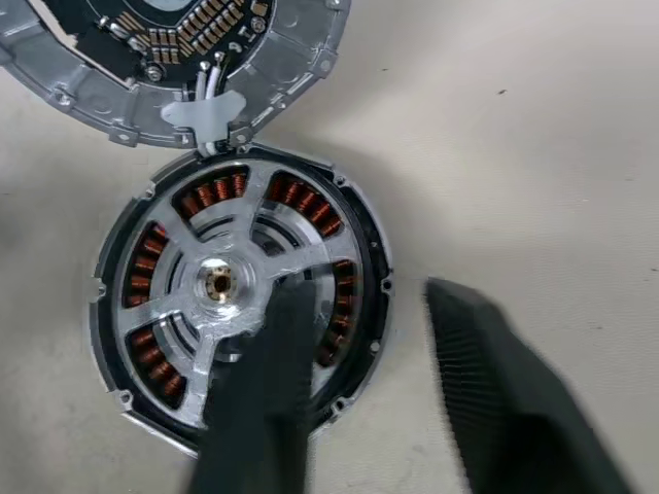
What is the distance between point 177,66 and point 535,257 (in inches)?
4.70

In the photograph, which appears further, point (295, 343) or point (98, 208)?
point (98, 208)

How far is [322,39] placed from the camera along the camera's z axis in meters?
0.109

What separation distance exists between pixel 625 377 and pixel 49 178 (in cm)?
21.8

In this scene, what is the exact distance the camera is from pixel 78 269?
15.6cm

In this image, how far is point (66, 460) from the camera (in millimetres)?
140

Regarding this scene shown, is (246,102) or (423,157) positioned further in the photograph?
(423,157)

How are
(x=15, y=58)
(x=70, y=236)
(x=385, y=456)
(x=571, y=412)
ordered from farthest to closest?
1. (x=70, y=236)
2. (x=385, y=456)
3. (x=15, y=58)
4. (x=571, y=412)

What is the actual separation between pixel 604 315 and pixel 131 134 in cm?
14.9

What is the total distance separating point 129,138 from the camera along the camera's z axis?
0.382 feet

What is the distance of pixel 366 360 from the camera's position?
10.8 cm

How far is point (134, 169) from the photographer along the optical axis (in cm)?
16.2

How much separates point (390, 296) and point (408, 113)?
72 mm

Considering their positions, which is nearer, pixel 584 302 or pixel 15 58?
pixel 15 58

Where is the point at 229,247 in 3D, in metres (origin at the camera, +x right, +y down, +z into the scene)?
(-0.027, 0.000, 0.116)

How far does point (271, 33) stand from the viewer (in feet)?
0.349

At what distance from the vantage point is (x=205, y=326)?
11.4cm

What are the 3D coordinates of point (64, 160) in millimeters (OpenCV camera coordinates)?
(-109, -37, 169)

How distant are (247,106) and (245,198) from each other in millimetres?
27

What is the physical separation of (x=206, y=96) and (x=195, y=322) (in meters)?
0.063

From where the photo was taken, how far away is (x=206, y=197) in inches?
5.10

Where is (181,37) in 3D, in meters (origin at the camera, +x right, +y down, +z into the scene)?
(-0.037, -0.055, 0.104)

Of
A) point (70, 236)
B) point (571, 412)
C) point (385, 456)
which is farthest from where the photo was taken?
point (70, 236)
